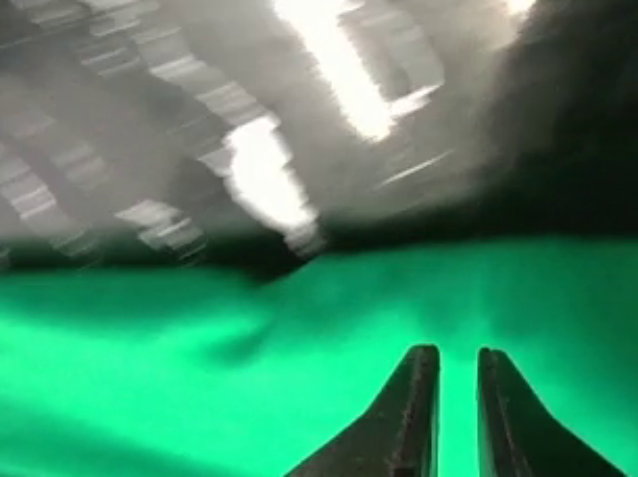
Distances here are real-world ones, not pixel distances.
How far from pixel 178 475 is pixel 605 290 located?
146mm

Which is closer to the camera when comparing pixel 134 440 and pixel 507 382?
pixel 507 382

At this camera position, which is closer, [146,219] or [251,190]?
[251,190]

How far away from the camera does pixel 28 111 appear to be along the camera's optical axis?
17.6 cm

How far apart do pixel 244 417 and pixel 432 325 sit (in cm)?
7.1

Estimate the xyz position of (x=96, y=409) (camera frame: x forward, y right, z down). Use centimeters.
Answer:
(23.4, -5.9, 4.7)

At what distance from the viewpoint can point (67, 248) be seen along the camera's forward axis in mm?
215

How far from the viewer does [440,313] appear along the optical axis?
0.154 meters

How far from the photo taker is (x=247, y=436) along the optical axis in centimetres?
21.4

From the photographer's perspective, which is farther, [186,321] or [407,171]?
[186,321]

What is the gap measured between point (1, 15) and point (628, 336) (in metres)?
0.125

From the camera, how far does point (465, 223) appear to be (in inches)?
5.89

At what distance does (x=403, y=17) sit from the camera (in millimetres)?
121

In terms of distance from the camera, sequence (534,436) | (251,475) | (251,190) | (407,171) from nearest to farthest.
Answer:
(534,436) < (407,171) < (251,190) < (251,475)

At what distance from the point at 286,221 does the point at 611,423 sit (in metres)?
0.076

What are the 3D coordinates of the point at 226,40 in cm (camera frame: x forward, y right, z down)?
(13.9, -1.5, -3.2)

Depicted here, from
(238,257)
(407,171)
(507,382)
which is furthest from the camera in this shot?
(238,257)

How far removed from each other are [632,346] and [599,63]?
52 mm

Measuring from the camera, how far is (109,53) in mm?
153

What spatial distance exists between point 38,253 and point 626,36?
0.536ft

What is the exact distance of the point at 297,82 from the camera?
139 mm

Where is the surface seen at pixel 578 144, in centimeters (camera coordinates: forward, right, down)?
(12.5, 4.1, -1.5)

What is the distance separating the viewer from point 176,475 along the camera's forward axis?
0.781 feet
